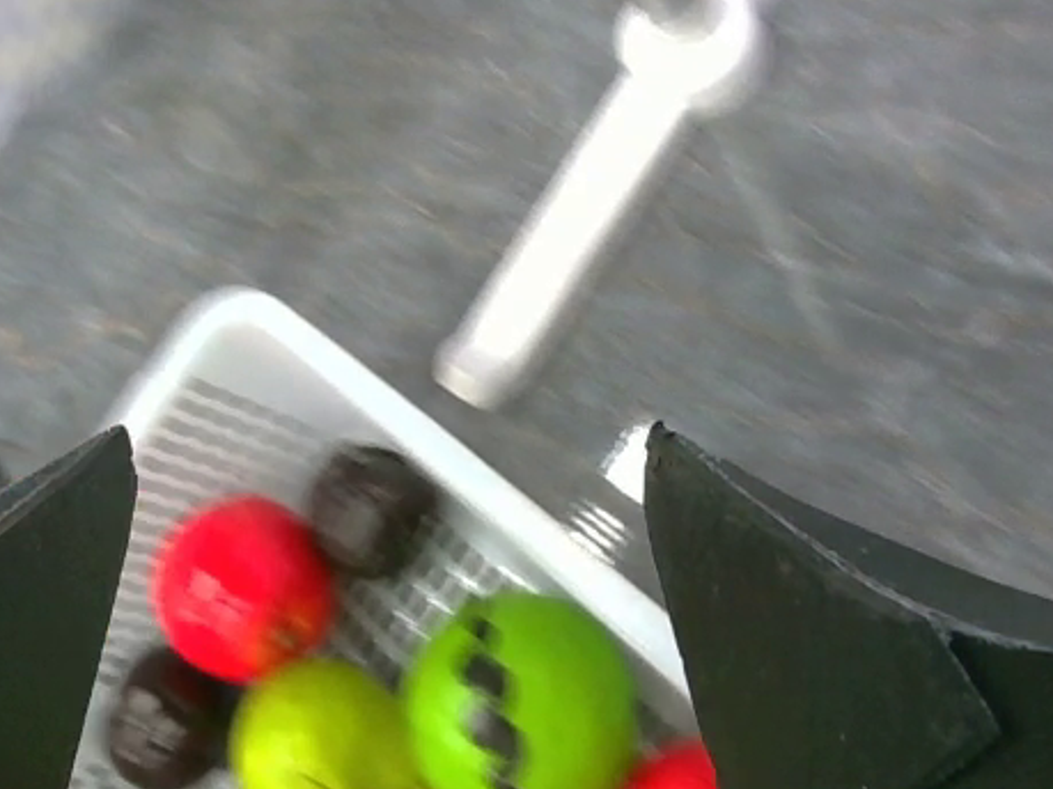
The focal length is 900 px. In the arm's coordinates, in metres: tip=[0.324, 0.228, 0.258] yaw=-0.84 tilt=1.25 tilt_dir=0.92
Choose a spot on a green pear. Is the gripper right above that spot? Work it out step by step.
Green pear: at (329, 780)
Going straight down, the gripper lands at: (706, 558)
Error right in the image ≈ -0.132 m
Error up in the image ≈ -0.080 m
Image right, in the arm's axes = (cos(yaw), sin(yaw)) = (cos(-0.84), sin(-0.84)) = (0.667, -0.745)
Image up, in the arm's axes = (-sin(yaw), cos(yaw)) = (0.745, 0.667)
Move = error right × image right + error up × image up = -0.132 × (0.667, -0.745) + (-0.080) × (0.745, 0.667) = (-0.148, 0.045) m
Target = tip + move = (0.324, 0.228) + (-0.148, 0.045) = (0.176, 0.273) m
Length of the move = √((-0.148)² + 0.045²) = 0.155 m
Lined up (within 0.02 m)? 0.155 ≥ 0.02, so no
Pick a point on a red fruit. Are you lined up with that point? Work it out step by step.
Red fruit: at (244, 581)
Going straight down, the gripper lands at: (706, 558)
Error right in the image ≈ -0.172 m
Error up in the image ≈ -0.007 m
Image right, in the arm's axes = (cos(yaw), sin(yaw)) = (cos(-0.84), sin(-0.84)) = (0.667, -0.745)
Image up, in the arm's axes = (-sin(yaw), cos(yaw)) = (0.745, 0.667)
Move = error right × image right + error up × image up = -0.172 × (0.667, -0.745) + (-0.007) × (0.745, 0.667) = (-0.120, 0.123) m
Target = tip + move = (0.324, 0.228) + (-0.120, 0.123) = (0.204, 0.351) m
Length of the move = √((-0.120)² + 0.123²) = 0.172 m
Lined up (within 0.02 m)? 0.172 ≥ 0.02, so no
